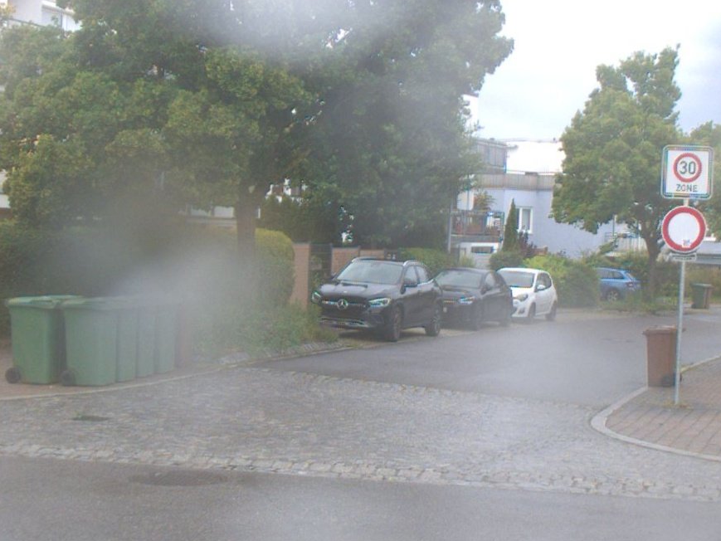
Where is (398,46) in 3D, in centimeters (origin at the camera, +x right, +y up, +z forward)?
(60, 336, 2115)

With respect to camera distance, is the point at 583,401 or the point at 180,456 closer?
the point at 180,456

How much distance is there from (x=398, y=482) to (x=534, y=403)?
7.49m

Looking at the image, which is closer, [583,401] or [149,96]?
[583,401]

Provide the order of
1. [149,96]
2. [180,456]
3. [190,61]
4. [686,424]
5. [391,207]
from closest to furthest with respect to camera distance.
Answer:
[180,456], [686,424], [149,96], [190,61], [391,207]

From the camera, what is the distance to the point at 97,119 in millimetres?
18870

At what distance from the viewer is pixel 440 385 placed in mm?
19131

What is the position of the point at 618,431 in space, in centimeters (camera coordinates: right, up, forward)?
(290, -173, 1511)

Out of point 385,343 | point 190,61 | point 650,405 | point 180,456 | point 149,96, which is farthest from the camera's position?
point 385,343

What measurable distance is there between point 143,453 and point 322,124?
37.7ft

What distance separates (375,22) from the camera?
21320 mm

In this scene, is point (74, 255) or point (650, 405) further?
point (74, 255)

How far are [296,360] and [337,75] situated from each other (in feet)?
14.4

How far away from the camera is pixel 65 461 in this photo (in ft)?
36.2

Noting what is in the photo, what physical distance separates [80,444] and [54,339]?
5108 mm

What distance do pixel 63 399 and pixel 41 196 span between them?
14.5 ft

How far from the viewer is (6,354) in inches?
817

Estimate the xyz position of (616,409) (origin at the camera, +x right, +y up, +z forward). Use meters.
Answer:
(3.38, -1.76, 17.81)

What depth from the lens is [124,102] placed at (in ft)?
63.2

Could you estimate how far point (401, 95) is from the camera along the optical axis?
21579 millimetres

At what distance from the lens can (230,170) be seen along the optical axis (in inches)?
771

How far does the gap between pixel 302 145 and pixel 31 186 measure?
5640 millimetres

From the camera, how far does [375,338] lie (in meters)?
27.5
